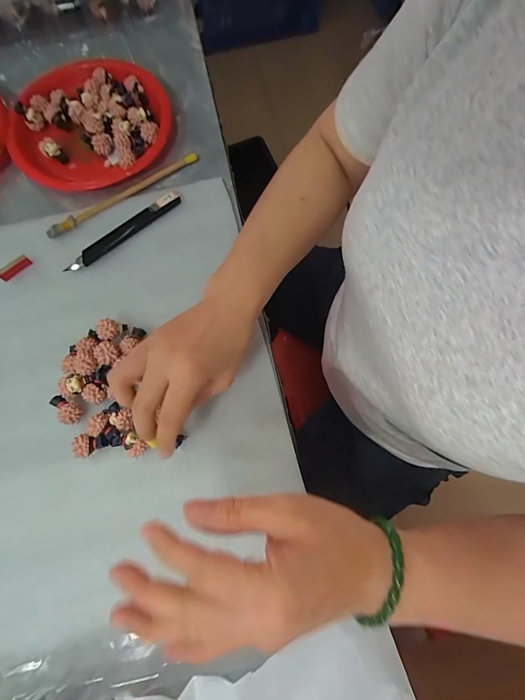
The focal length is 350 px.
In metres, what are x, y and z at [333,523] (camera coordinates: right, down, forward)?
(0.036, 0.090, 0.178)

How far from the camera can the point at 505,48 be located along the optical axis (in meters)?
0.169

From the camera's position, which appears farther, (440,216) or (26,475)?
(26,475)

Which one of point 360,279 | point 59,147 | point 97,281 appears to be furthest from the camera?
point 59,147

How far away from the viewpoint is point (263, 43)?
1532 millimetres

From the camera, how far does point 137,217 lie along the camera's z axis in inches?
14.55

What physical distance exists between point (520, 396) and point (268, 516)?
0.472 feet

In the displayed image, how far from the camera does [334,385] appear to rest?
0.460m

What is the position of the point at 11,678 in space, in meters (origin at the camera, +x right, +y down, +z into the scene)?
(-0.194, 0.254, 0.263)

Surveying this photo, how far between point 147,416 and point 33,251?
24.3cm

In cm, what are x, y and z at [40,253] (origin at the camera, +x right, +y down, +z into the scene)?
(-23.3, -10.0, 36.3)

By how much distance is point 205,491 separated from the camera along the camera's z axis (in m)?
0.298

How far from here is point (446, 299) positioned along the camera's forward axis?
0.703 ft

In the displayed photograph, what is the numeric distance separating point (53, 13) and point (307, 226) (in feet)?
1.529

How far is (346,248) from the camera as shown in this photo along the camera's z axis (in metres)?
0.281

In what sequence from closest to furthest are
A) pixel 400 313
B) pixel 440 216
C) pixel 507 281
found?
pixel 507 281
pixel 440 216
pixel 400 313

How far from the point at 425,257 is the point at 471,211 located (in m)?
0.037

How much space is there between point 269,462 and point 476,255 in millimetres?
217

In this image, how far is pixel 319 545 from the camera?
0.169 m

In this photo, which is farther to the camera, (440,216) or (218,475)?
(218,475)

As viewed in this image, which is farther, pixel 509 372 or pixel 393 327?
pixel 393 327

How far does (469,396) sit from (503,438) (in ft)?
0.090

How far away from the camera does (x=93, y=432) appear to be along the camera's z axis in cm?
30.1
